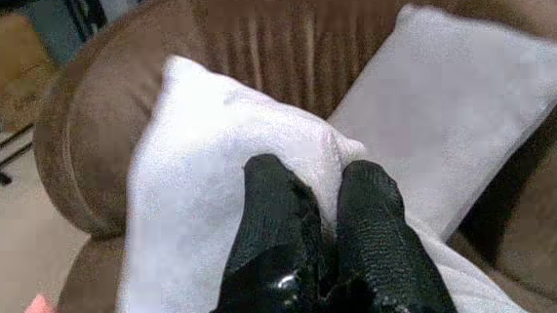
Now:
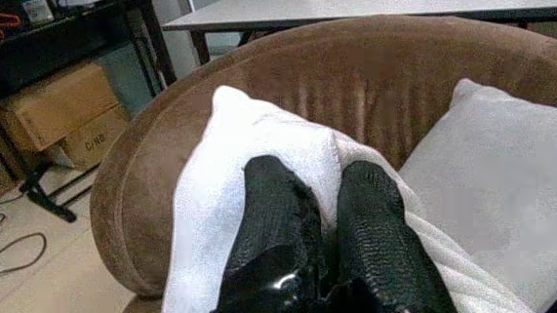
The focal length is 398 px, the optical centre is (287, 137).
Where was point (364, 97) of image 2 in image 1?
[313, 28]
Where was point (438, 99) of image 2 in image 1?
[383, 26]
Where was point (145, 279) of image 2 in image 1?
[100, 216]
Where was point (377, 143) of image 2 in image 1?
[327, 73]
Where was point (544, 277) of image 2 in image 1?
[477, 168]
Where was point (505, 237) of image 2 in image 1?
[445, 137]
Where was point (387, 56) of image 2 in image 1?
out of view
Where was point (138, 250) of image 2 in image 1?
[90, 188]
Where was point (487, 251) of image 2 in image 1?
[429, 151]
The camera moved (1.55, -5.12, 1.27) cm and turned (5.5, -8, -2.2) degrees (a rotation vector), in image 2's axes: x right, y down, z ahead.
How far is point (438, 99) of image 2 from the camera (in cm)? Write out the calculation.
In image 1: (383, 26)
Lens distortion: small
Without the rotation = (383, 26) rotated by (-5.5, 8, 2.2) degrees = (445, 67)
Shift in y = 67 - 99 = -32 px
Pixels from centre = 67 - 137 = -70 px
Depth = (focal length · move down - pixels from centre · move ahead) / shift = (398 · (-5.12) - (-70) · 1.27) / (-32) = (-2037.76 - (-88.9)) / (-32) = -1948.86 / (-32) = 60.9 cm
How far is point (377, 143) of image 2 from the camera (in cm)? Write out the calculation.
In image 1: (327, 73)
Lens distortion: small
Without the rotation = (327, 73) rotated by (-5.5, 8, 2.2) degrees = (385, 113)
Shift in y = 113 - 143 = -30 px
Pixels from centre = 113 - 137 = -24 px
Depth = (focal length · move down - pixels from centre · move ahead) / shift = (398 · (-5.12) - (-24) · 1.27) / (-30) = (-2037.76 - (-30.48)) / (-30) = -2007.28 / (-30) = 66.9 cm
